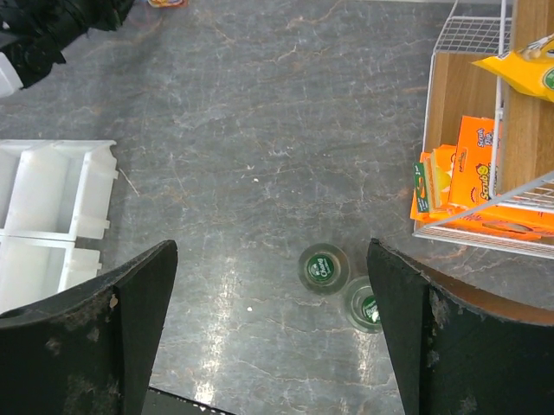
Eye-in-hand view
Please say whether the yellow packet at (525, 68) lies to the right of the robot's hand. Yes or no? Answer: Yes
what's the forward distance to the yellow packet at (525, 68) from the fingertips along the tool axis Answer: Approximately 6 in
